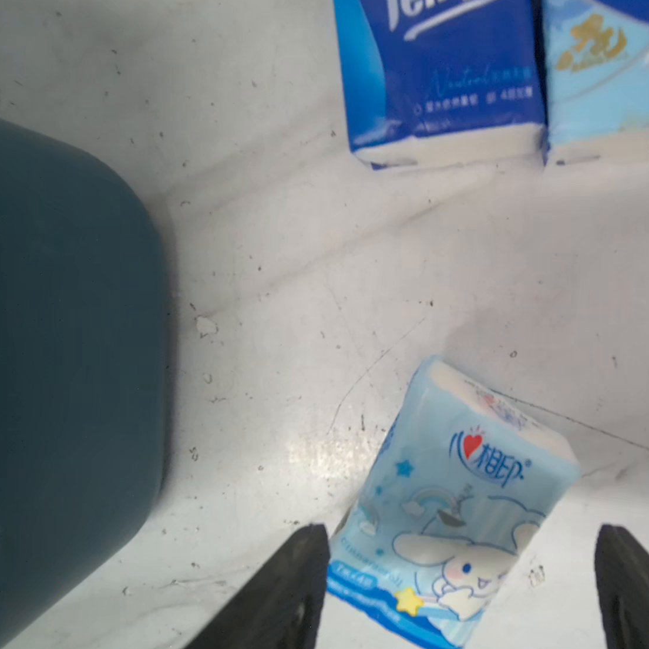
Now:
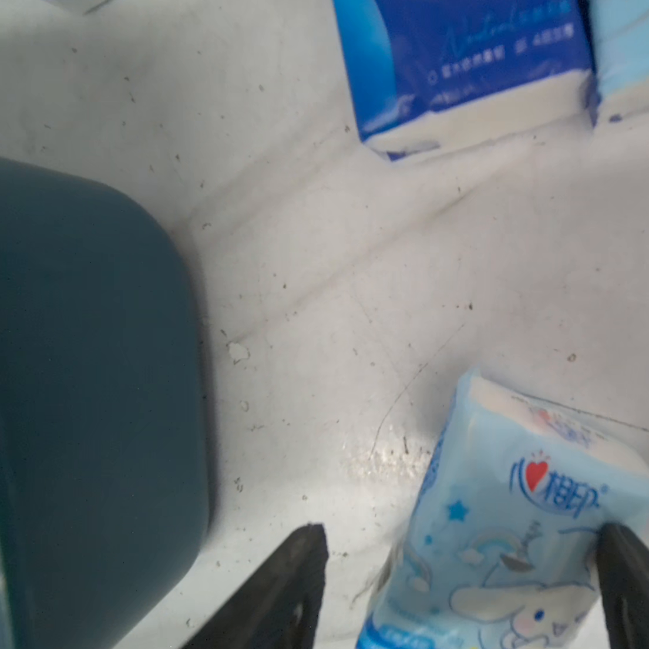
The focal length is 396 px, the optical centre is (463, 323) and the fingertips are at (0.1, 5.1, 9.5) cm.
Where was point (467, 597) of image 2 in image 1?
[407, 542]
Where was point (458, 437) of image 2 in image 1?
[412, 408]
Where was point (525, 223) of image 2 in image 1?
[483, 237]
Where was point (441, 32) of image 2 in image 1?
[428, 75]
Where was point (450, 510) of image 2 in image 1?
[399, 467]
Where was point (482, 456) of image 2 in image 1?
[430, 424]
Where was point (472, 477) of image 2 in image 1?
[419, 441]
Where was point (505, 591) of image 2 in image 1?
[439, 541]
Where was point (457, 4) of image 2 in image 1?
[443, 55]
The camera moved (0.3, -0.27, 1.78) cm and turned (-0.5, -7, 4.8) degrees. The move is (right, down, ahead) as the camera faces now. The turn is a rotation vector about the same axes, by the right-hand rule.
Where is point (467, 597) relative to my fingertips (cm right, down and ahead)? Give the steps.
In image 1: (407, 542)
Lens distortion: small
Without the rotation = (407, 542) rotated by (0.5, 7, -4.8) degrees = (474, 538)
Shift in y = 538 − 597 = -59 px
Pixels from centre = 538 − 323 = 215 px
Depth = (focal length × move down − pixels from centre × move ahead) ÷ shift = (396 × (-0.27) − 215 × 1.78) ÷ (-59) = (-106.92 − 382.7) ÷ (-59) = -489.62 ÷ (-59) = 8.3 cm
Right of the camera ≈ 0.1 cm
Down from the camera ≈ 5.4 cm
From the fingertips = (right, down, depth) − fingertips = (0.1, 5.4, 8.3) − (0.1, 5.1, 9.5) = (0.0, 0.3, -1.2) cm
Between the fingers? yes
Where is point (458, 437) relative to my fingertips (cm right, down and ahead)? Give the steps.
In image 1: (412, 408)
Lens distortion: small
Without the rotation = (412, 408) rotated by (0.5, 7, -4.8) degrees = (468, 406)
Shift in y = 406 − 437 = -31 px
Pixels from centre = 406 − 323 = 83 px
Depth = (focal length × move down − pixels from centre × move ahead) ÷ shift = (396 × (-0.27) − 83 × 1.78) ÷ (-31) = (-106.92 − 147.74) ÷ (-31) = -254.66 ÷ (-31) = 8.2 cm
Right of the camera ≈ -0.1 cm
Down from the camera ≈ 2.2 cm
From the fingertips = (right, down, depth) − fingertips = (-0.1, 2.2, 8.2) − (0.1, 5.1, 9.5) = (-0.2, -2.9, -1.3) cm
Between the fingers? no
